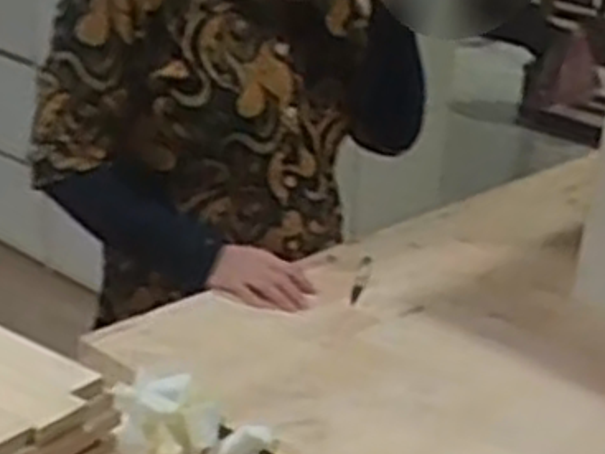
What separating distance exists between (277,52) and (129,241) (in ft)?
0.927

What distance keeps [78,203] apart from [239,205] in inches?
7.19

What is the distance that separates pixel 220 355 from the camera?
107.2cm

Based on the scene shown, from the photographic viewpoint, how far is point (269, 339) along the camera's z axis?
1.153 m

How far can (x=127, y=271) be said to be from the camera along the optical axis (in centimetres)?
136.1

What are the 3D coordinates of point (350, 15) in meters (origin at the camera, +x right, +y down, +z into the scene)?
(0.062, -0.261, 1.363)

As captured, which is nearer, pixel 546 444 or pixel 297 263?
pixel 546 444

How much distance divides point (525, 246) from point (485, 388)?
1.396 ft

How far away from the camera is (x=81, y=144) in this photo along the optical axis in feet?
4.096

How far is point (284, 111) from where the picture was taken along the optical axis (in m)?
1.292

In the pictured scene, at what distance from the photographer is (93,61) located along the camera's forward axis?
123.0cm

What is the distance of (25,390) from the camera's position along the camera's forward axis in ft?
2.339

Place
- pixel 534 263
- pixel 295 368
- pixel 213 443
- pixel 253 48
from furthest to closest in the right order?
pixel 534 263, pixel 253 48, pixel 295 368, pixel 213 443

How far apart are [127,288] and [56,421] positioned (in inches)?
27.83

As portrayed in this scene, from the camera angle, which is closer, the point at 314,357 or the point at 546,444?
the point at 546,444

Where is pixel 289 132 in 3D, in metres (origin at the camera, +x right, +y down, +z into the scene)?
(-0.014, -0.111, 1.307)

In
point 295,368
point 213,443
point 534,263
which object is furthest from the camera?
point 534,263

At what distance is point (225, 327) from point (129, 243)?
201mm

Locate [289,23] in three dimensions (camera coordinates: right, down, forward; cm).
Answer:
(-1.3, -23.5, 128.6)

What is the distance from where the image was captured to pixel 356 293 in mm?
1272

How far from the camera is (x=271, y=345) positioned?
1.136 m

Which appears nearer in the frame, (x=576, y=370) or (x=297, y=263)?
(x=576, y=370)

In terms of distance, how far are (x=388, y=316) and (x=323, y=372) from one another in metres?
0.172
